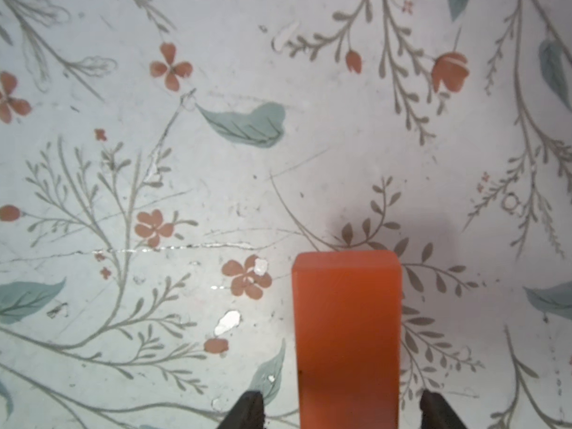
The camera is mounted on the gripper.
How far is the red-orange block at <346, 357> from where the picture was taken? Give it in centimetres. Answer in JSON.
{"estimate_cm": 8.4}
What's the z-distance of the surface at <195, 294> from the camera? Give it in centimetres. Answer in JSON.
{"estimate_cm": 12.3}
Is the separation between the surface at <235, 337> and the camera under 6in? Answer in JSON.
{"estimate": true}
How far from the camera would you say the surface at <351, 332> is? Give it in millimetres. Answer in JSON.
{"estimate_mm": 83}
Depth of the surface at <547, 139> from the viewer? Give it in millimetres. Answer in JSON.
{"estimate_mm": 92}
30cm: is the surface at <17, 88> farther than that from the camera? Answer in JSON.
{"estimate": false}
